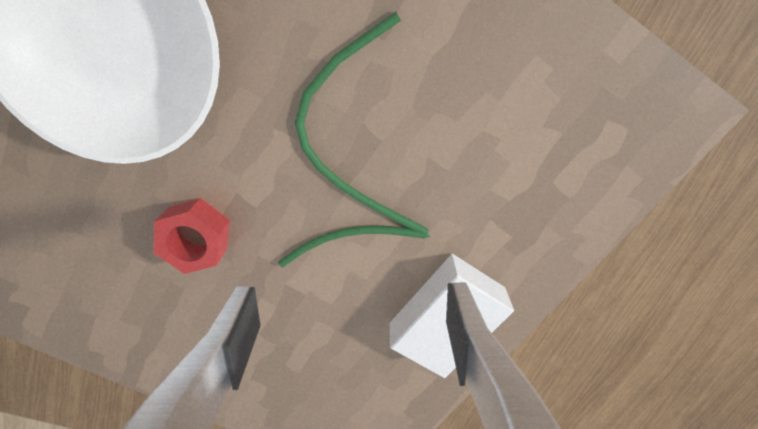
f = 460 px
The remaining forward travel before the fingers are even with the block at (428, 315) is 0.11 m.
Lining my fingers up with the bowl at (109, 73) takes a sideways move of 0.14 m to the left.
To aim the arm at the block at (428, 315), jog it 0.04 m to the right and 0.08 m down.
